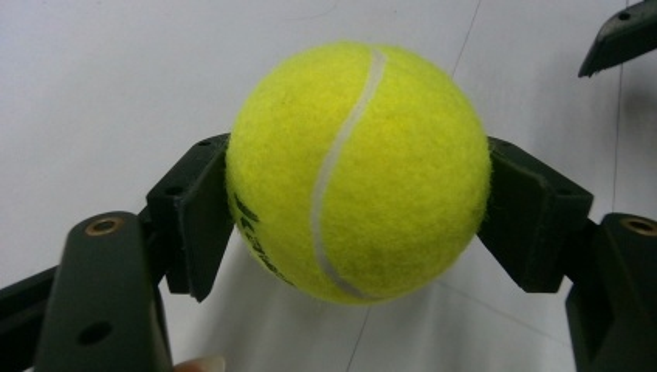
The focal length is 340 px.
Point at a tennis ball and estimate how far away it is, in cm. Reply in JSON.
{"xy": [358, 160], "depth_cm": 5.6}
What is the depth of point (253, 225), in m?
0.066
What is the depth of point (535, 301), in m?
0.135
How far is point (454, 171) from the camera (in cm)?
6.0
